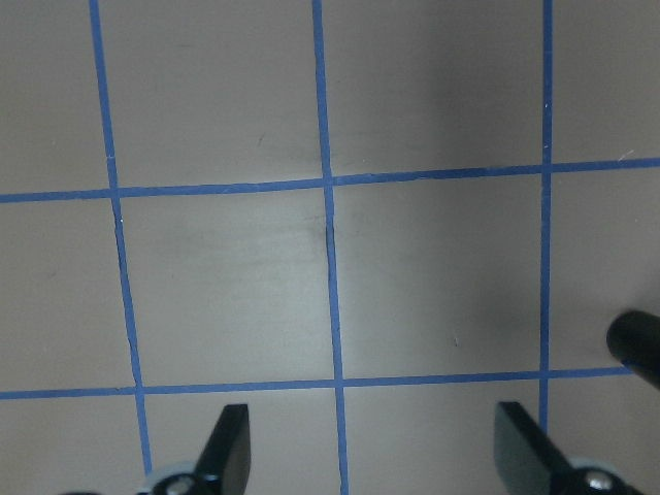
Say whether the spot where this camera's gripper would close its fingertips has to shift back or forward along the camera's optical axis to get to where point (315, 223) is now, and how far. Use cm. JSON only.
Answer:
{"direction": "forward", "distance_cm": 38.0}

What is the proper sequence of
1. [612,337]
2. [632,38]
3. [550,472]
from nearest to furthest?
[550,472] → [632,38] → [612,337]

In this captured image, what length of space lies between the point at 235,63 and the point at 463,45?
0.24 m

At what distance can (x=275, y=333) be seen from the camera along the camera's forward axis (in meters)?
0.56

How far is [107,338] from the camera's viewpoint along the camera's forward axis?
567 millimetres

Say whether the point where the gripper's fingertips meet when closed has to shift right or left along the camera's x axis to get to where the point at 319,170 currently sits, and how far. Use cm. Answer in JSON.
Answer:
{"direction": "left", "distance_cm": 2.9}

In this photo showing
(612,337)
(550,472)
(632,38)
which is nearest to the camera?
(550,472)

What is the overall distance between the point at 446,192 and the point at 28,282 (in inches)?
19.52

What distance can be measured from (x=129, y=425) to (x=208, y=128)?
372mm

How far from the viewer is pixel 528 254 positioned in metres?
0.54

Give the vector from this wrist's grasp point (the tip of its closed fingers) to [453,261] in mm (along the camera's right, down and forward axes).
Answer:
(123, -42, 382)

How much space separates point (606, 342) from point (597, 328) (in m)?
0.02

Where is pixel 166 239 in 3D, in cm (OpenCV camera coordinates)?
(-19.3, -0.8, 54.8)

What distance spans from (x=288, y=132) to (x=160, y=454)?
0.42 meters

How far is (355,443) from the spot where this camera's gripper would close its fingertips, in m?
0.46

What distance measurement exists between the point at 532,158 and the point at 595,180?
0.07 metres

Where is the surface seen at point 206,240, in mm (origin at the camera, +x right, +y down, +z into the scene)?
(-146, -7, 547)

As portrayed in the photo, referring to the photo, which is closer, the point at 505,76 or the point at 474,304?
the point at 505,76

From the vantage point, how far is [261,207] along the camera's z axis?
539 mm

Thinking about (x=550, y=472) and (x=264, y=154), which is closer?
(x=550, y=472)

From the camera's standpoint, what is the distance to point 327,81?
51.7 centimetres

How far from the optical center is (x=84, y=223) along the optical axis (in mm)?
548

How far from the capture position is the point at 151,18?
51.2 cm

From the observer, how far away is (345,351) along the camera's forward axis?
0.56 metres

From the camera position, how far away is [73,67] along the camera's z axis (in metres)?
0.52

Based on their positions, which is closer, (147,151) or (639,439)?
(147,151)

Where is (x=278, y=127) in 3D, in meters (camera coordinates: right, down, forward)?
(-0.061, -0.132, 0.526)
